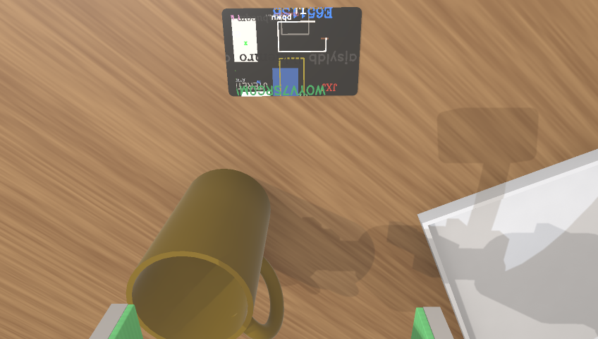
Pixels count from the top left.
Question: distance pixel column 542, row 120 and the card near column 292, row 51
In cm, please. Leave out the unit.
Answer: 17.6

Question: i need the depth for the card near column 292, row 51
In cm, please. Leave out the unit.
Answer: 23.5

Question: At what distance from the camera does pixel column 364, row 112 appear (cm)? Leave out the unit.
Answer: 25.1

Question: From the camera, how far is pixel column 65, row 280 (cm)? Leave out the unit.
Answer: 31.3

